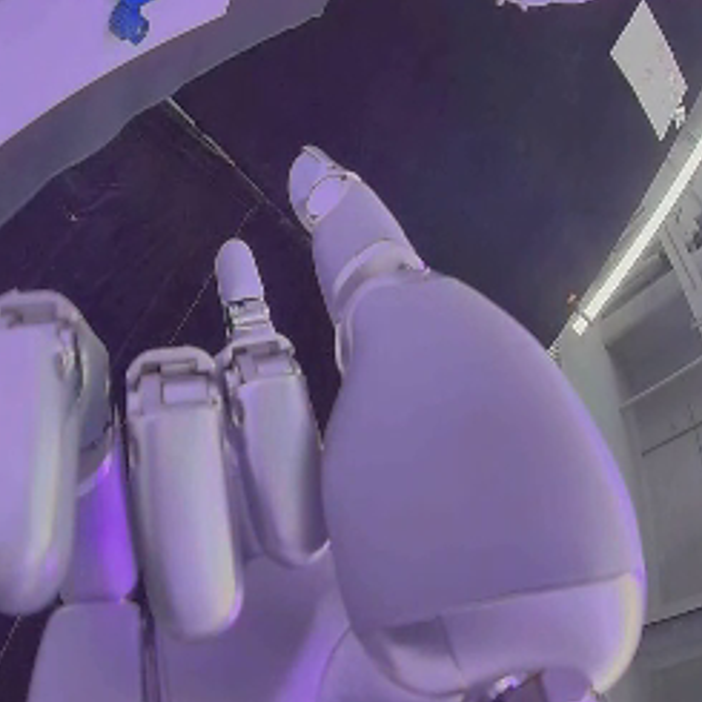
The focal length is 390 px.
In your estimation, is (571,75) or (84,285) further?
(571,75)

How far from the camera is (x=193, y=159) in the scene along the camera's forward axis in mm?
774

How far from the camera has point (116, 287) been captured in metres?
0.657

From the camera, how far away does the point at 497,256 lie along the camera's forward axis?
106.7 cm

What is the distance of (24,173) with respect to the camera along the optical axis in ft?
0.649

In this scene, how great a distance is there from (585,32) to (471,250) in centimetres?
63.8

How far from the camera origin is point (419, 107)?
0.907m

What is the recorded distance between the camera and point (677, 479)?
2241 mm

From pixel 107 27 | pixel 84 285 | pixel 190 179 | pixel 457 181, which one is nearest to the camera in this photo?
pixel 107 27

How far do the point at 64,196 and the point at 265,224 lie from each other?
0.447 m

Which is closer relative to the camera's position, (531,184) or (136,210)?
(136,210)

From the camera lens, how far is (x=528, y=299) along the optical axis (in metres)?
1.126

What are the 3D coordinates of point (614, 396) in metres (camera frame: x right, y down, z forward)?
(2.001, 0.313, 2.544)

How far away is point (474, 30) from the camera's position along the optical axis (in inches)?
32.85

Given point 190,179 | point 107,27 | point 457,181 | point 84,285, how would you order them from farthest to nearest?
point 457,181 > point 190,179 > point 84,285 > point 107,27

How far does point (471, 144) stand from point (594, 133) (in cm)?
41.4

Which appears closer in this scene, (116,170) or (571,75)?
(116,170)

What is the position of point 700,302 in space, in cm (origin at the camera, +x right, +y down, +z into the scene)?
(229.2, -20.5, 191.0)

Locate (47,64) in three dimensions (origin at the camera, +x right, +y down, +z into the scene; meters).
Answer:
(-0.179, -0.130, 0.158)

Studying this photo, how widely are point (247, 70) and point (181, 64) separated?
1.996ft

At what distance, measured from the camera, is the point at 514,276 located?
1093mm

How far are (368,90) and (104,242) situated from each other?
2.223 feet

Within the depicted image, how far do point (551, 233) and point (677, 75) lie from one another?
669 mm
